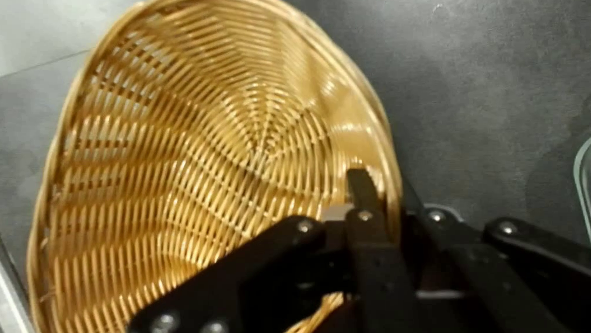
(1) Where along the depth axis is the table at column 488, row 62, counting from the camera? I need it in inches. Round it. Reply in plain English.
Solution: From the lens, the table at column 488, row 62 is about 8 in away.
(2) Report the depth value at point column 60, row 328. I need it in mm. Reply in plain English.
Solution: The z-distance from the camera to point column 60, row 328 is 181 mm.
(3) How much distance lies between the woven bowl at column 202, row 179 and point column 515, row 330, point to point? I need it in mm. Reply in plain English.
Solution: Measured in 3D, the distance from the woven bowl at column 202, row 179 to point column 515, row 330 is 172 mm.
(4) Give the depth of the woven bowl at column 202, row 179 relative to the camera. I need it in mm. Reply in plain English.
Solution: The woven bowl at column 202, row 179 sits 223 mm from the camera.
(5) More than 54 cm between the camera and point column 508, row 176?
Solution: Nope.
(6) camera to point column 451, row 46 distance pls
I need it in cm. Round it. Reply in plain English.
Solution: The range from the camera to point column 451, row 46 is 21 cm.
